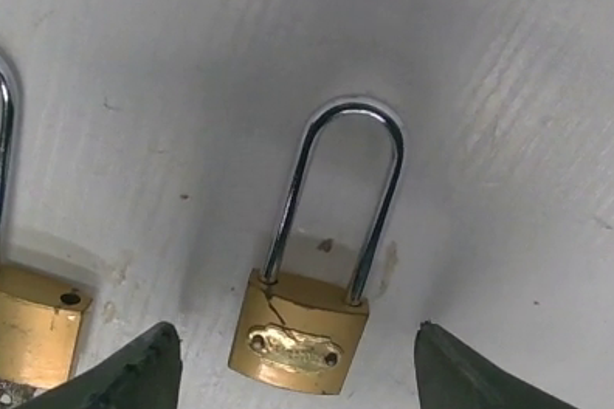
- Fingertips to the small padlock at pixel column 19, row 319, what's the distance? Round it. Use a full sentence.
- Distance from the claw tips to the small padlock at pixel column 19, row 319 is estimated at 7 cm.
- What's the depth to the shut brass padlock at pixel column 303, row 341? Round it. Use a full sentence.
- In camera coordinates, the shut brass padlock at pixel column 303, row 341 has a depth of 14 cm.
